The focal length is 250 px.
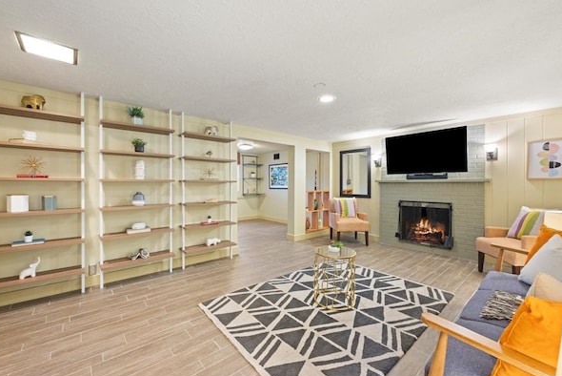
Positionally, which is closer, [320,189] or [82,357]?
[82,357]

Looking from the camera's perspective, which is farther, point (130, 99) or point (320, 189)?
point (320, 189)

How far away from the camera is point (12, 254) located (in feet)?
8.69

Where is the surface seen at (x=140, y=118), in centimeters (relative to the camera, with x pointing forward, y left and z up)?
(332, 190, 93)

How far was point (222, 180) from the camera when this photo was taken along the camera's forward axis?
4140 millimetres

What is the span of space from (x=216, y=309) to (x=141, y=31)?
8.19 ft

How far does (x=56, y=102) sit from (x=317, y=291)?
3720 mm

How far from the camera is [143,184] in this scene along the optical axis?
3.53 m

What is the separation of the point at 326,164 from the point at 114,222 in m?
4.94

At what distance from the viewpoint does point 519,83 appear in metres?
2.64

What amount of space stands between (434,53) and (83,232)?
407 cm

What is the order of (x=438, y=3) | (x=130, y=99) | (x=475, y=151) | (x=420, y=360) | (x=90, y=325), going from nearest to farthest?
(x=438, y=3)
(x=420, y=360)
(x=90, y=325)
(x=130, y=99)
(x=475, y=151)

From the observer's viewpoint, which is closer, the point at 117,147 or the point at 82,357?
the point at 82,357

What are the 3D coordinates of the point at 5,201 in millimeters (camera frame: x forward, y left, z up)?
(2625, 2954, -147)

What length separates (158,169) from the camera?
3.67 meters

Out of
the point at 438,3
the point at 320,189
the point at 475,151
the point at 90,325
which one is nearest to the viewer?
the point at 438,3

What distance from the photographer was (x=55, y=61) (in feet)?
7.15

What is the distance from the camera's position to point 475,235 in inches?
165

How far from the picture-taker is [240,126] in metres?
4.58

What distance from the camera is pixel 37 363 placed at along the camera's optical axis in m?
1.79

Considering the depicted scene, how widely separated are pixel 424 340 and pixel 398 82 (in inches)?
95.6

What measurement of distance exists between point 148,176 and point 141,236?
33.8 inches

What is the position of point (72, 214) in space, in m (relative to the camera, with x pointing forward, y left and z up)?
(2.99, 2.54, -0.32)
